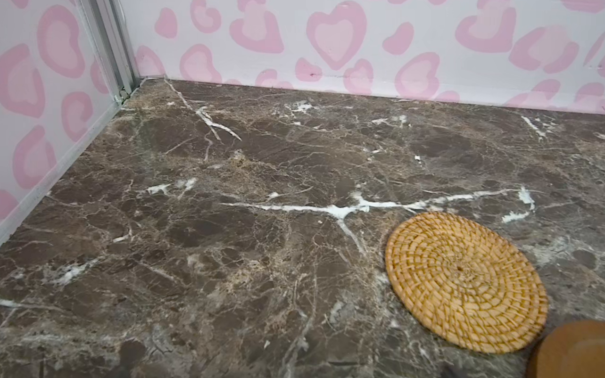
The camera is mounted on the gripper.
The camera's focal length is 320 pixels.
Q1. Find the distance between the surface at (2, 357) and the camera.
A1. 172 mm

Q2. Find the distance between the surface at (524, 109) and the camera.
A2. 411 mm

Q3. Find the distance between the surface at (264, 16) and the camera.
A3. 401 mm

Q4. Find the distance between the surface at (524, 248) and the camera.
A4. 259 mm

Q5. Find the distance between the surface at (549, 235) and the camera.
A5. 270 mm

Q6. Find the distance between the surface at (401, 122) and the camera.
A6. 378 mm

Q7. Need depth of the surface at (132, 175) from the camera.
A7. 288 mm

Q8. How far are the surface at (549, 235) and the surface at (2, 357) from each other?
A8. 393 mm

